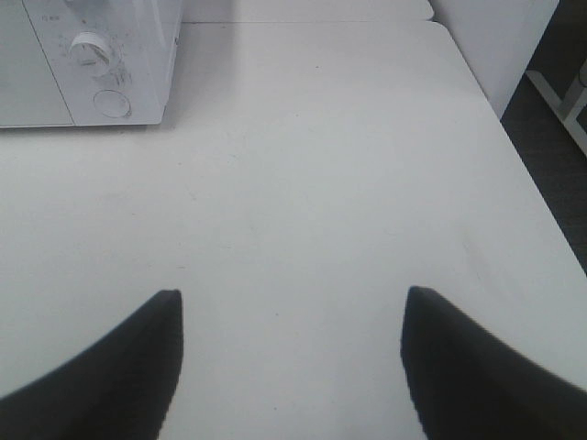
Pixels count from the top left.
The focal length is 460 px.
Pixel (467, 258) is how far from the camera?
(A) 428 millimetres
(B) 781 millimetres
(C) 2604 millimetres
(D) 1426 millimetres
A
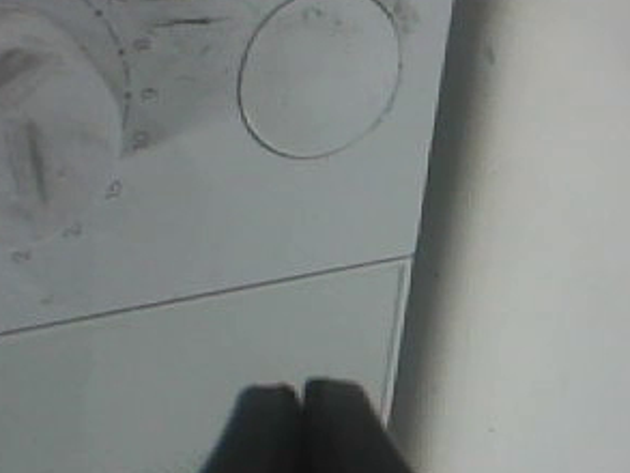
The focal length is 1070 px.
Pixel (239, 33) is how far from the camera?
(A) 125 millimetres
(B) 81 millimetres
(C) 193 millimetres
C
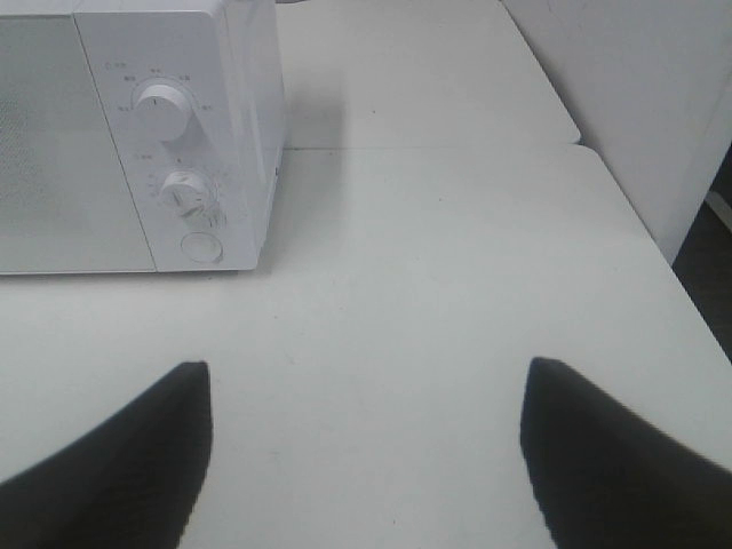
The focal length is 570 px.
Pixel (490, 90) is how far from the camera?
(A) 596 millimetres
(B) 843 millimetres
B
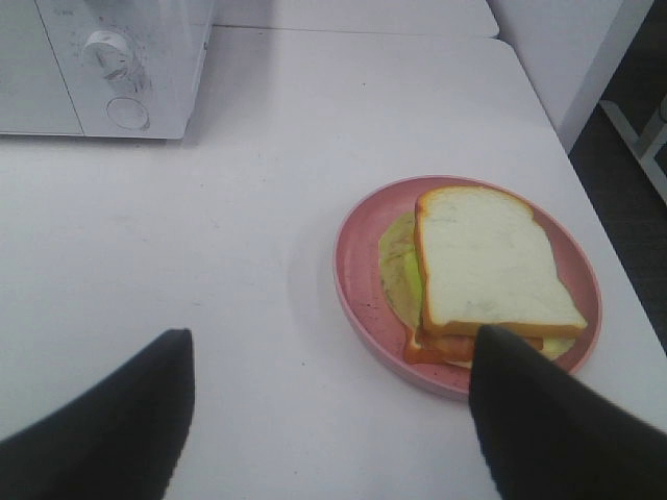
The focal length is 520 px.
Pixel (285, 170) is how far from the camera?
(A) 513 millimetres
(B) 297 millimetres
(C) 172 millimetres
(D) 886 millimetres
A
